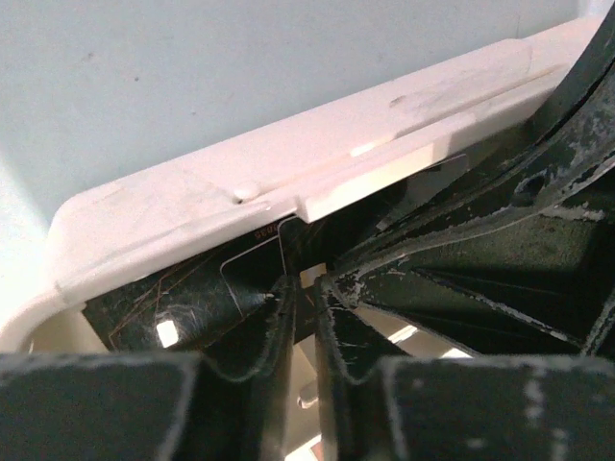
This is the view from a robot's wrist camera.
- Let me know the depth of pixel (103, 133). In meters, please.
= 0.122
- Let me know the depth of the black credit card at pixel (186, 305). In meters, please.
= 0.135
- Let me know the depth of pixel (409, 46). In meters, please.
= 0.160
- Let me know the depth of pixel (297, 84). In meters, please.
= 0.145
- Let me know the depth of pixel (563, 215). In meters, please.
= 0.093
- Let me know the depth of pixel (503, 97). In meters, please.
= 0.119
